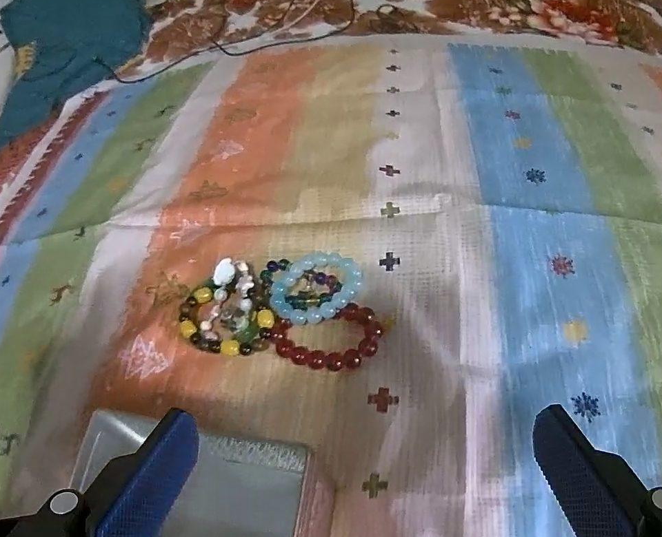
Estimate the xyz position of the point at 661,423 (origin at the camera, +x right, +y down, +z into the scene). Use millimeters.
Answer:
(226, 104, 212)

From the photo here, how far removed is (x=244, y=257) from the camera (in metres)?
0.364

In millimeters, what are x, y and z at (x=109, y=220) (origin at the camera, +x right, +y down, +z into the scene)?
(-249, -57, 430)

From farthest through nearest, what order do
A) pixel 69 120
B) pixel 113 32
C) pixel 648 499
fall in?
pixel 113 32 > pixel 69 120 > pixel 648 499

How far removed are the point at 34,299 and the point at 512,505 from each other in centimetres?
47.9

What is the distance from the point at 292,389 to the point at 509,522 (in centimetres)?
16.8

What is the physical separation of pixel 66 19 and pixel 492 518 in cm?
122.1

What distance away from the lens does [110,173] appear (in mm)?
497

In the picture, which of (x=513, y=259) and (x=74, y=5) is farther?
(x=74, y=5)

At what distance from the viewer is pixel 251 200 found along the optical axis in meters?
0.410

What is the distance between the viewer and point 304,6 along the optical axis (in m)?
0.735

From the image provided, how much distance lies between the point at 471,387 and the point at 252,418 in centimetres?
14.9

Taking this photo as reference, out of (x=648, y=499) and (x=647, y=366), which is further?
(x=647, y=366)

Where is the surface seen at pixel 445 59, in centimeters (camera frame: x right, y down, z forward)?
(15.8, -30.7, 54.7)

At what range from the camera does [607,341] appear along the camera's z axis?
0.259 m

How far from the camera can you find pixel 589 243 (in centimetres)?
31.2

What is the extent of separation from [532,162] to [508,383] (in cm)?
24.1

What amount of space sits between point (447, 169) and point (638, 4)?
736 mm

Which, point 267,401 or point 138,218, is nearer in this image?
point 267,401

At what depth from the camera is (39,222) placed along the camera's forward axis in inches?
18.56

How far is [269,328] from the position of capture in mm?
308

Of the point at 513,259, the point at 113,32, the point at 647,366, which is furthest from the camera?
the point at 113,32

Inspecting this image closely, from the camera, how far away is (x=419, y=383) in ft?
0.870
